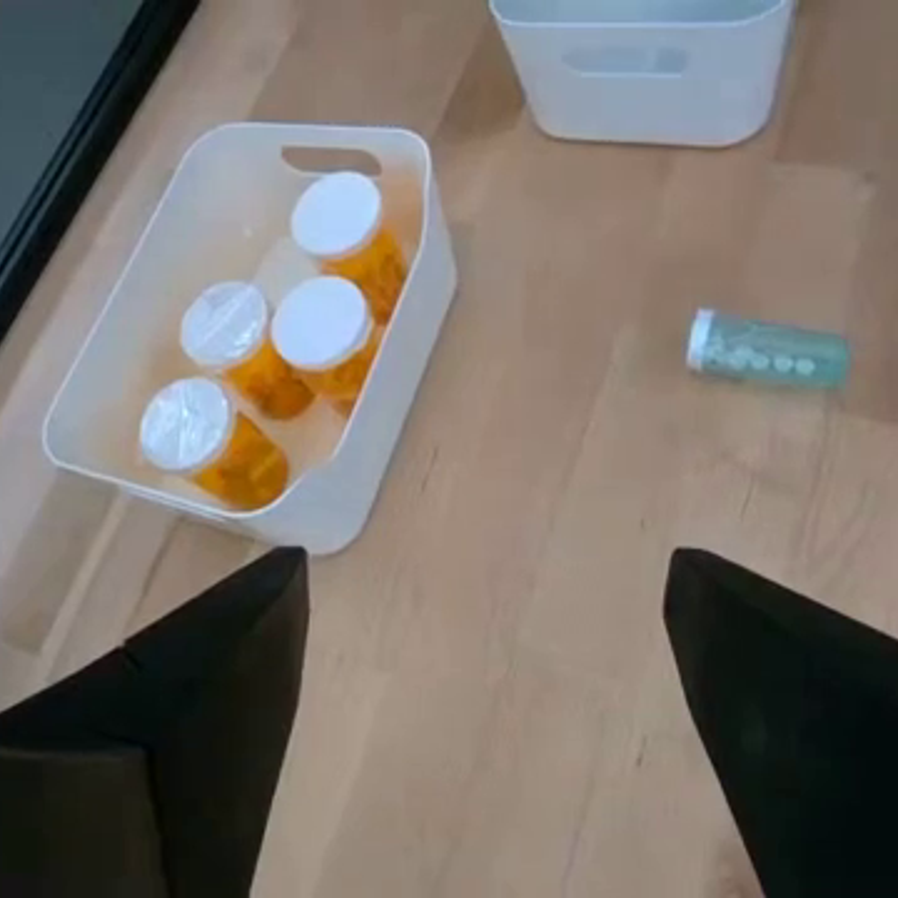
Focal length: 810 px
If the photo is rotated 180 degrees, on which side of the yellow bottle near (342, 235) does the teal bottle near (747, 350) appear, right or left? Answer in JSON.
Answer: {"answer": "left"}
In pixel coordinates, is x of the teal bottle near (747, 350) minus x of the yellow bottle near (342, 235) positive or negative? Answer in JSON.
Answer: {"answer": "positive"}
